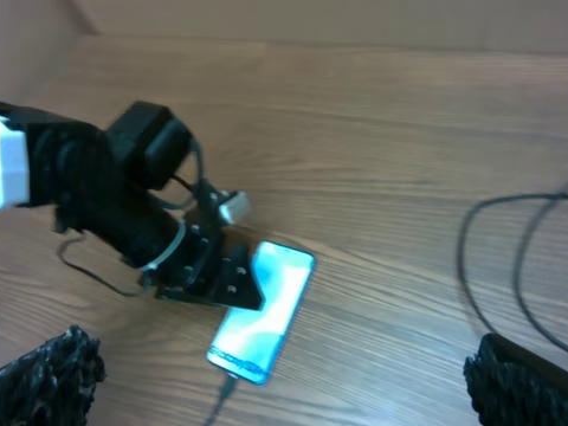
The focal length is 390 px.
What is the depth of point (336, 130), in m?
0.570
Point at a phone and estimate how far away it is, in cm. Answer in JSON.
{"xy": [251, 335], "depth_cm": 43.2}
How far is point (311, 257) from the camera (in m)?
0.464
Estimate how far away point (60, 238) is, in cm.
58.5
